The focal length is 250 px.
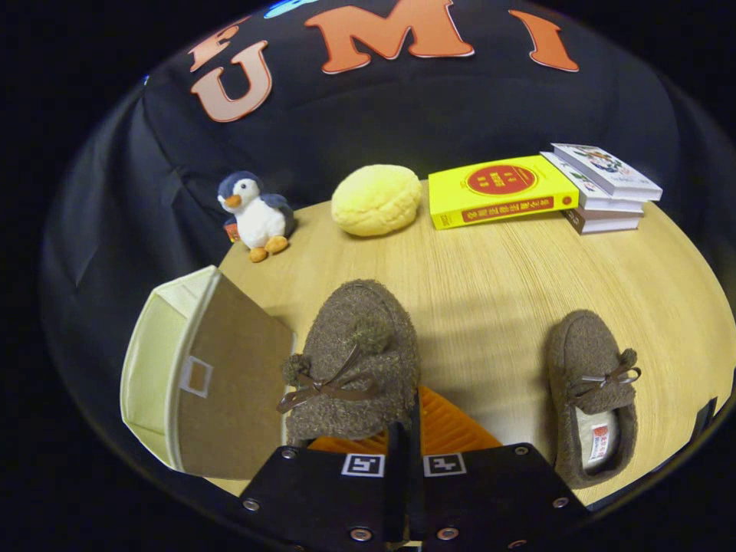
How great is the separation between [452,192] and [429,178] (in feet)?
0.347

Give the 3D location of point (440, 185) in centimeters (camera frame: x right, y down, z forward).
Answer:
(13.7, -20.9, 45.6)

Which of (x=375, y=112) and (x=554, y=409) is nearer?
(x=554, y=409)

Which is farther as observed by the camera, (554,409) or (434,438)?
(554,409)

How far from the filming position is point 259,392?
0.790 ft

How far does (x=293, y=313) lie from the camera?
0.396 meters

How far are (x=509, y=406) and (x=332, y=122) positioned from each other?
730 millimetres

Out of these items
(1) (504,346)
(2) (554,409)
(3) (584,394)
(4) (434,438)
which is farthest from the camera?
(1) (504,346)

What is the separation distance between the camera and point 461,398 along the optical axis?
0.226m

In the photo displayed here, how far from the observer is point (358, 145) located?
1.873 ft

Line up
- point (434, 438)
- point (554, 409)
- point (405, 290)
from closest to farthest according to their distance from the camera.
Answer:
point (434, 438)
point (554, 409)
point (405, 290)

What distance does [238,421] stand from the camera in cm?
19.0

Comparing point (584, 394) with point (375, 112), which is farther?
point (375, 112)

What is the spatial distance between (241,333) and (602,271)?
0.483m

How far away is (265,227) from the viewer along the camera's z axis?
0.512 metres

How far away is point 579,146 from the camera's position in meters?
0.369

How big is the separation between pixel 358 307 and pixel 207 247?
95.8cm

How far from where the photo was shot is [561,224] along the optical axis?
33.3 centimetres

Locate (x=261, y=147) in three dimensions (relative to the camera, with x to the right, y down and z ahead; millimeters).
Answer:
(-339, -440, 619)

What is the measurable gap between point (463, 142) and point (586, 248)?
16.06 inches

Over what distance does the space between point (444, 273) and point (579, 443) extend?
11.90 inches

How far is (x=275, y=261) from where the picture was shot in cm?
52.7

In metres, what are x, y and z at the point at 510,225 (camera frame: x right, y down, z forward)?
(0.236, -0.101, 0.370)
